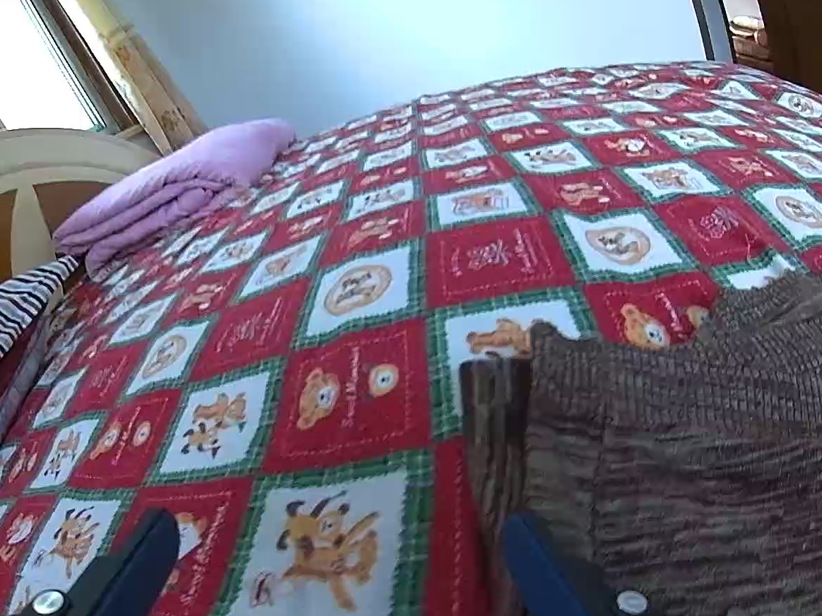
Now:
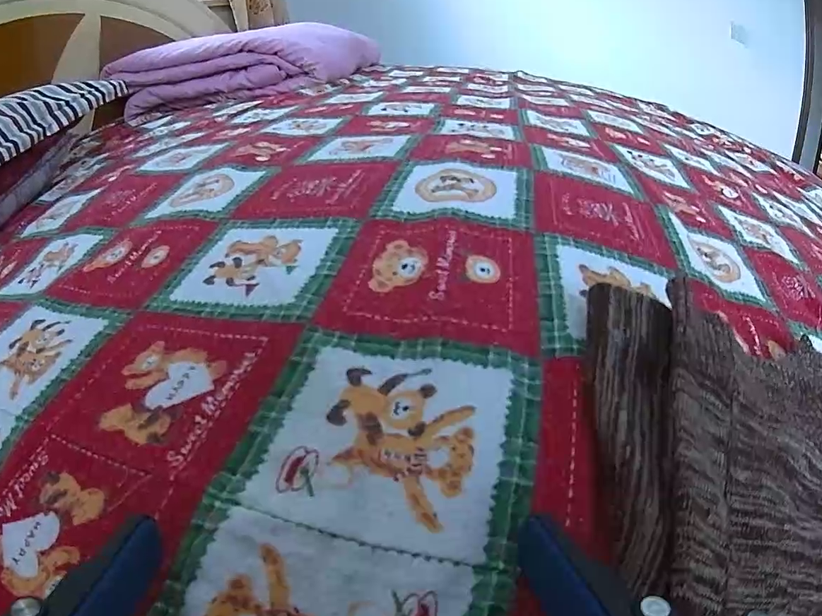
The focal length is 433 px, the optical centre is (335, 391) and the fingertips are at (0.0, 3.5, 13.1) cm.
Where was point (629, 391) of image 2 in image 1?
[498, 458]
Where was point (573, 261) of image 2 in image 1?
[461, 332]
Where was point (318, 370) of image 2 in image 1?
[267, 511]
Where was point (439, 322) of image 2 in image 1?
[350, 447]
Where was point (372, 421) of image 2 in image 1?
[306, 541]
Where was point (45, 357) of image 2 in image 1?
[83, 540]
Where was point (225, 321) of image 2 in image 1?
[200, 484]
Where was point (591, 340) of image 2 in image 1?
[465, 419]
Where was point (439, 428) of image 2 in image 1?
[353, 536]
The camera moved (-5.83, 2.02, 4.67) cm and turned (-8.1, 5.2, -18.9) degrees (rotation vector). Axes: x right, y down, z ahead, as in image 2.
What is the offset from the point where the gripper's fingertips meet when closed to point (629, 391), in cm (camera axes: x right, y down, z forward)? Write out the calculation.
In image 1: (498, 458)
Lens distortion: too large to triangulate
Estimated depth ≈ 11.7 cm
Right of the camera ≈ 9.5 cm
Down from the camera ≈ 0.0 cm
Offset = (right, down, depth) - fingertips = (9.5, 0.0, 11.7) - (0.0, 3.5, 13.1) = (9.5, -3.5, -1.4) cm
Would the fingertips close on that exact spot? no
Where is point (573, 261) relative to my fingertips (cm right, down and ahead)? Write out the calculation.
In image 1: (461, 332)
Lens distortion: too large to triangulate
Estimated depth ≈ 19.0 cm
Right of the camera ≈ 12.1 cm
Down from the camera ≈ -6.7 cm
Offset = (right, down, depth) - fingertips = (12.1, -6.7, 19.0) - (0.0, 3.5, 13.1) = (12.1, -10.2, 5.9) cm
Would the fingertips close on that exact spot? no
